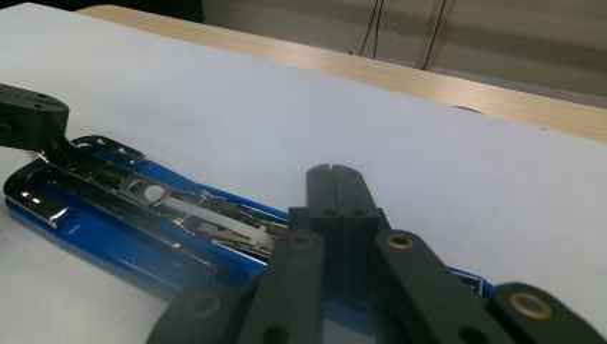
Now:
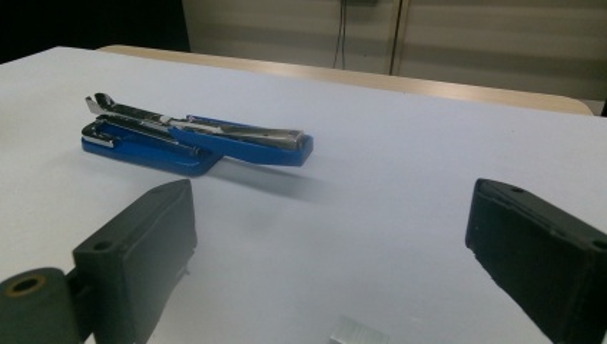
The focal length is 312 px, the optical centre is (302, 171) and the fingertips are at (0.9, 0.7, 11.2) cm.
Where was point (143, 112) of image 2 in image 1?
[118, 169]
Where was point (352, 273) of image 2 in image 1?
out of view
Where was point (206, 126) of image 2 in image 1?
[234, 222]
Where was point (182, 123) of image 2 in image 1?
[186, 208]
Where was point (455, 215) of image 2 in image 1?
out of view
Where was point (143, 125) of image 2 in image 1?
[115, 197]
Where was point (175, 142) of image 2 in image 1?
[171, 243]
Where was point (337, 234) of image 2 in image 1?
out of view
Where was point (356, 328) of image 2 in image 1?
out of view
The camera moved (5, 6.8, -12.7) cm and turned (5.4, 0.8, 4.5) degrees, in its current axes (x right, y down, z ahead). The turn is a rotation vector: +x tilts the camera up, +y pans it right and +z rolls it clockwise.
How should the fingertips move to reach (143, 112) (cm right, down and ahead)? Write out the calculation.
Same point in image 1: (118, 169)
Lens distortion: small
With the camera's turn undone = (118, 169) rotated by (-5.4, -0.8, -4.5) degrees = (113, 213)
Shift in y = 213 - 112 = 101 px
Pixels from centre = 213 - 171 = 42 px
Depth = (focal length * move down - pixels from centre * move ahead) / shift = (312 * 6.8 - 42 * (-12.7)) / 101 = (2121.6 - (-533.4)) / 101 = 2655 / 101 = 26.3 cm
Right of the camera ~ -13.6 cm
Down from the camera ~ -5.0 cm
From the fingertips = (right, down, depth) - fingertips = (-13.6, -5.0, 26.3) - (0.9, 0.7, 11.2) = (-14.5, -5.7, 15.1) cm
Would closing now pinch that exact spot? no
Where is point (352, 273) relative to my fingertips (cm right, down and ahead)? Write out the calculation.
Same point in image 1: out of view, so can't triangulate
Estimated depth ~ 17.3 cm
Right of the camera = (x - centre x) * depth / focal length = (352 - 302) * 17.3 / 312 = 2.8 cm
Down from the camera = (y - centre y) * depth / focal length = (273 - 171) * 17.3 / 312 = 5.7 cm
From the fingertips = (right, down, depth) - fingertips = (2.8, 5.7, 17.3) - (0.9, 0.7, 11.2) = (1.9, 5.0, 6.1) cm
Would closing now pinch that exact spot? no
